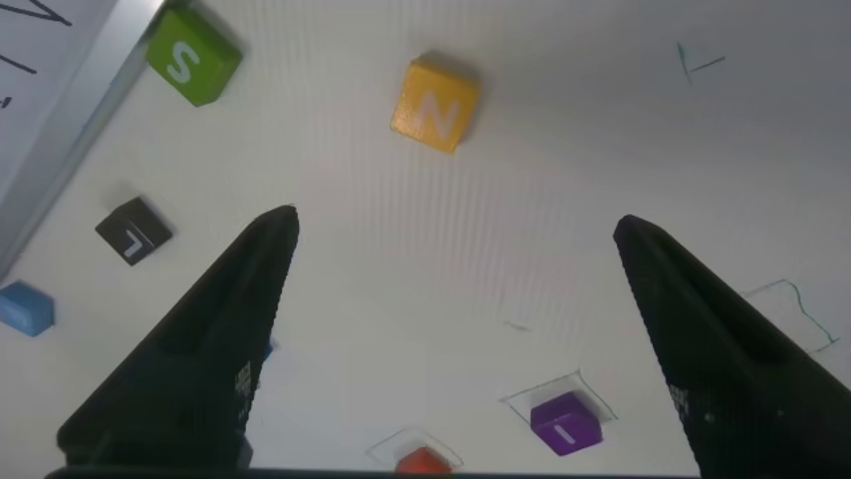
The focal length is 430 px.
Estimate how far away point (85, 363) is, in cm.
35.1
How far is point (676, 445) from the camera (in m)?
0.256
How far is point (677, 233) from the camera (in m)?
0.195
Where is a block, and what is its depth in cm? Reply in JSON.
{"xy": [193, 57], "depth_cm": 18.5}
